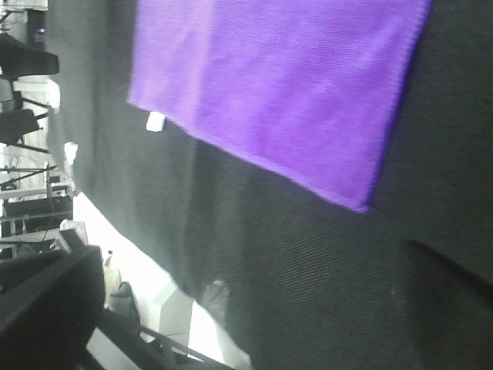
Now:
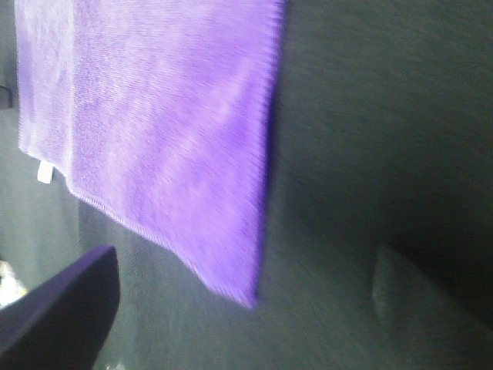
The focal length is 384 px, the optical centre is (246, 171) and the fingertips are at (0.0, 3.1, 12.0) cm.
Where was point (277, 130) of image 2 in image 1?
[418, 71]
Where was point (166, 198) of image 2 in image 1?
[290, 134]
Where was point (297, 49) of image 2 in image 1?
[446, 9]
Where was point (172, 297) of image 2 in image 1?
[282, 215]
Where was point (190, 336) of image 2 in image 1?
[297, 245]
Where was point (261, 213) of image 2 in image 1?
[386, 137]
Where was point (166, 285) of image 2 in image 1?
[276, 207]
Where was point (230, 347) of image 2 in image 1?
[336, 249]
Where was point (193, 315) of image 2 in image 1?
[302, 228]
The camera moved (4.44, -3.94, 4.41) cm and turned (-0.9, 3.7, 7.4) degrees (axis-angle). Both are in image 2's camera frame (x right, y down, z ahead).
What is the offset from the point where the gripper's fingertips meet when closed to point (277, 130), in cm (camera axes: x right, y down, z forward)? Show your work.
Same point in image 1: (418, 71)
Lens distortion: small
Without the rotation = (418, 71) rotated by (0.9, -3.7, -7.4) degrees = (376, 48)
Disparity in x = 376 − 277 = 99 px
Pixels from centre = 376 − 246 = 130 px
Depth = (focal length × move right − pixels from centre × move ahead) ÷ disparity = (384 × 4.44 − 130 × 4.41) ÷ 99 = (1704.96 − 573.3) ÷ 99 = 1131.66 ÷ 99 = 11.4 cm
Right of the camera = (x − centre x) × depth ÷ focal length = (277 − 246) × 11.4 ÷ 384 = 0.9 cm
Down from the camera = (y − centre y) × depth ÷ focal length = (130 − 171) × 11.4 ÷ 384 = -1.2 cm
From the fingertips = (right, down, depth) − fingertips = (0.9, -1.2, 11.4) − (0.0, 3.1, 12.0) = (0.9, -4.3, -0.6) cm
If I closed now, would that point be between the fingertips? no
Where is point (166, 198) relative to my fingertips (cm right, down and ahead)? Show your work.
Same point in image 1: (290, 134)
Lens distortion: small
Without the rotation = (290, 134) rotated by (0.9, -3.7, -7.4) degrees = (260, 124)
Disparity in x = 260 − 166 = 94 px
Pixels from centre = 260 − 246 = 14 px
Depth = (focal length × move right − pixels from centre × move ahead) ÷ disparity = (384 × 4.44 − 14 × 4.41) ÷ 94 = (1704.96 − 61.74) ÷ 94 = 1643.22 ÷ 94 = 17.5 cm
Right of the camera = (x − centre x) × depth ÷ focal length = (166 − 246) × 17.5 ÷ 384 = -3.6 cm
Down from the camera = (y − centre y) × depth ÷ focal length = (198 − 171) × 17.5 ÷ 384 = 1.2 cm
From the fingertips = (right, down, depth) − fingertips = (-3.6, 1.2, 17.5) − (0.0, 3.1, 12.0) = (-3.6, -1.9, 5.5) cm
If I closed now, would that point be between the fingertips? no
